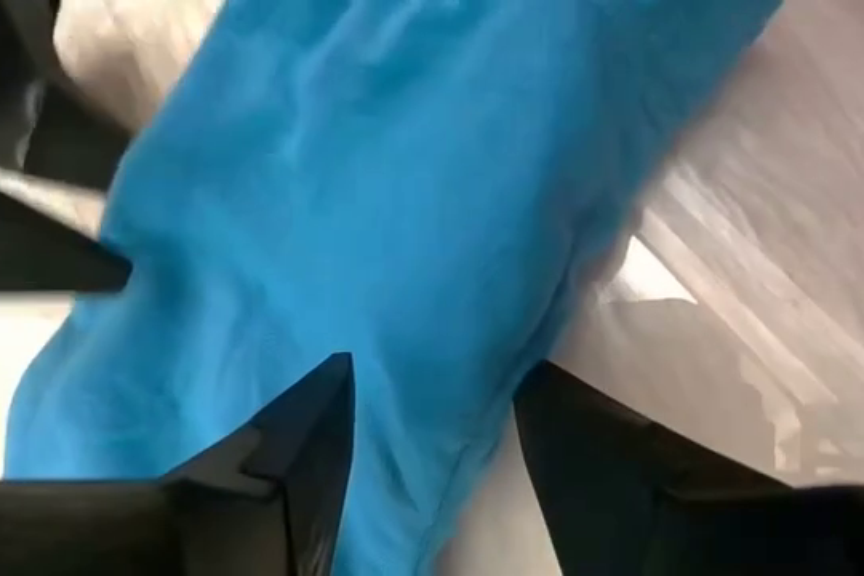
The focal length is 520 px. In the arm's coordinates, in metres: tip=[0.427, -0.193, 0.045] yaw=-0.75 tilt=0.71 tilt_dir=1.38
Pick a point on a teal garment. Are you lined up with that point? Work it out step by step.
Teal garment: pixel (394, 154)
Going straight down, the gripper lands at: (464, 383)
Error right in the picture ≈ -0.016 m
Error up in the picture ≈ 0.061 m
Picture right, in the arm's axes = (cos(yaw), sin(yaw)) = (cos(-0.75), sin(-0.75)) = (0.732, -0.682)
Picture up, in the arm's axes = (-sin(yaw), cos(yaw)) = (0.682, 0.732)
Move = error right · picture right + error up · picture up = -0.016 · (0.732, -0.682) + 0.061 · (0.682, 0.732) = (0.030, 0.056) m
New position = tip + move = (0.427, -0.193) + (0.030, 0.056) = (0.457, -0.137) m
Distance to move = √(0.030² + 0.056²) = 0.064 m
Lined up (within 0.02 m)? 0.064 ≥ 0.02, so no
